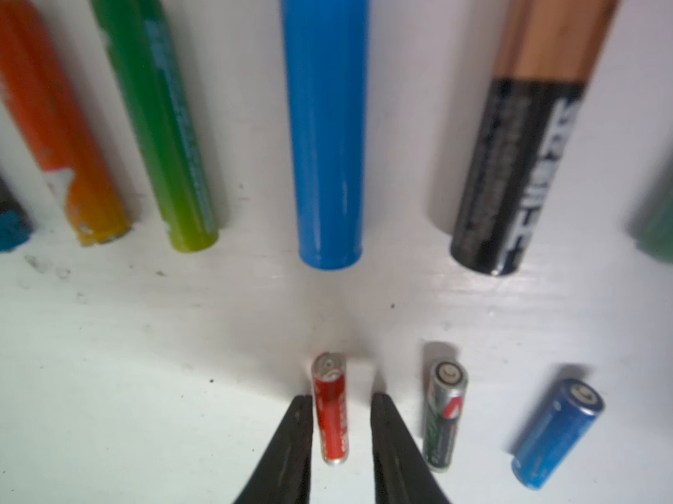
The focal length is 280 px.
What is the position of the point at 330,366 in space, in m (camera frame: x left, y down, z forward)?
(0.002, 0.032, 0.086)

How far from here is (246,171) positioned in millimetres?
63

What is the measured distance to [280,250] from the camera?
7.2 centimetres

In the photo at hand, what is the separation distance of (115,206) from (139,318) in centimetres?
3.8

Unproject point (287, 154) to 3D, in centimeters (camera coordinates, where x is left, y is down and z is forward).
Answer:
(1.0, -1.9, 6.0)

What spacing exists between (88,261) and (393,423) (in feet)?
0.305

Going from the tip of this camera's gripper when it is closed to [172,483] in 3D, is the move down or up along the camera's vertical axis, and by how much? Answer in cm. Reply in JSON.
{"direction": "down", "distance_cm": 5.3}

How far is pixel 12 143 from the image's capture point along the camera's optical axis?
2.56 inches

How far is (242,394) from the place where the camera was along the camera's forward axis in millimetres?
101

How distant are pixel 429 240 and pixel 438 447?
2.65 inches

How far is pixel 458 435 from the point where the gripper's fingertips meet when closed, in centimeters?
4.4

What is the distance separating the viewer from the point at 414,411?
98mm

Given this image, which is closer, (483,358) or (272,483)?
(272,483)

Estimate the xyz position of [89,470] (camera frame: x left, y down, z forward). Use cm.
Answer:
(11.5, 9.6, 13.7)

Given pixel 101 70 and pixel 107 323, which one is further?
pixel 107 323

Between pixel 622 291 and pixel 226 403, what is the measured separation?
0.406ft

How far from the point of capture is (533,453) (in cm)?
9.3

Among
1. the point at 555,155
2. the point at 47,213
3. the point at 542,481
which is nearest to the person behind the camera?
the point at 555,155

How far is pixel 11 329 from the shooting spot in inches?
3.72

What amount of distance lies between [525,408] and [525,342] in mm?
30

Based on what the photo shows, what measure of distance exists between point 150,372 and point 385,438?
0.080m

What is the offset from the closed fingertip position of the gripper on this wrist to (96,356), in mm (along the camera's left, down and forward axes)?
(83, -17, 2)

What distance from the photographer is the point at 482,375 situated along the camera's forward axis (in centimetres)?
8.7

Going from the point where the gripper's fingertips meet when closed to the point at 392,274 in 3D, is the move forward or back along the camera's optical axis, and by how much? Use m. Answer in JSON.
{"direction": "back", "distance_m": 0.023}

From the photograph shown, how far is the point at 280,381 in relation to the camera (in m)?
0.096

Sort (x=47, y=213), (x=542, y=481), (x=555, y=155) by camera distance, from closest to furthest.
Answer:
(x=555, y=155), (x=47, y=213), (x=542, y=481)
